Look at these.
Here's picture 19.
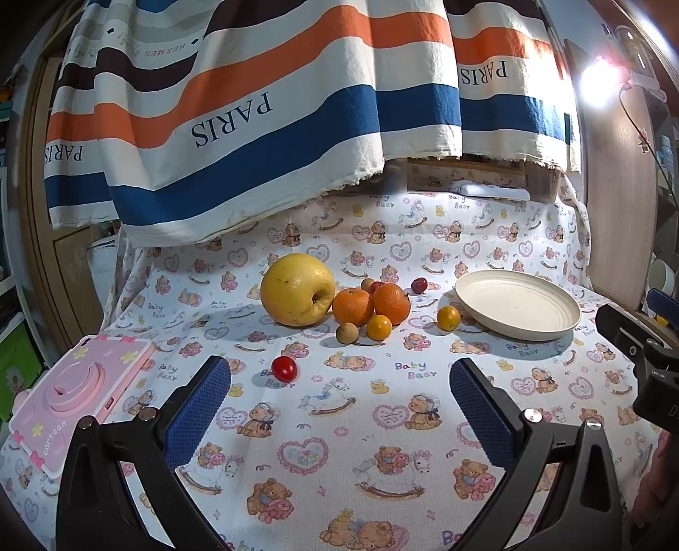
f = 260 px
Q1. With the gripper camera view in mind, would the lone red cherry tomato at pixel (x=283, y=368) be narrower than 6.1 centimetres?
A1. Yes.

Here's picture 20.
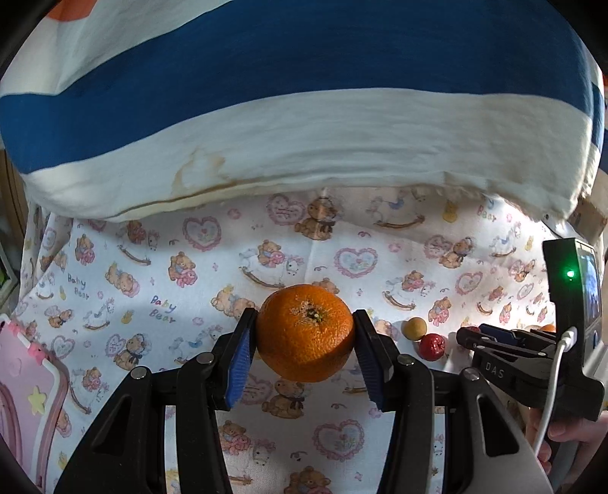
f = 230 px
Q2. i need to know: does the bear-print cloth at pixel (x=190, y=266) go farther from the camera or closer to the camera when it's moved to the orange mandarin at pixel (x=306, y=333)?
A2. Closer.

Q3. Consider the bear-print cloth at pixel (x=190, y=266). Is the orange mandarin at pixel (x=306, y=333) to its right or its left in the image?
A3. Right.

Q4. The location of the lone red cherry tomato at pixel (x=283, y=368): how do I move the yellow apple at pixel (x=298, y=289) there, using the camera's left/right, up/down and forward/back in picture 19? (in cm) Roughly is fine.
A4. 1 centimetre left, 7 centimetres down and 5 centimetres back.

